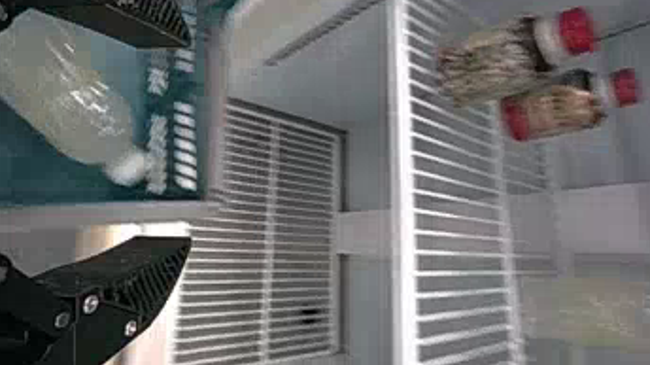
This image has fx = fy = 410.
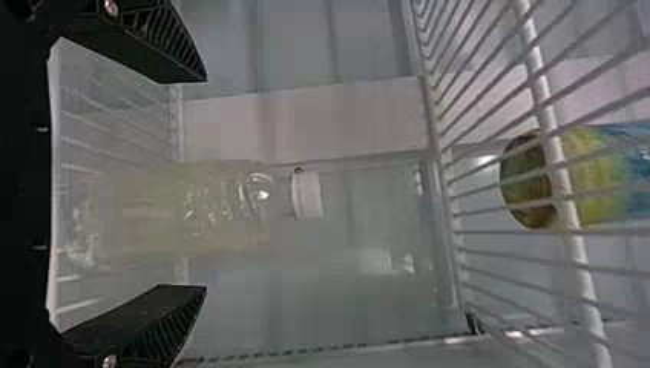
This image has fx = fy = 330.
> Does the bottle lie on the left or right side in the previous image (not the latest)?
right
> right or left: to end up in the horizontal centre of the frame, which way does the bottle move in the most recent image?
right
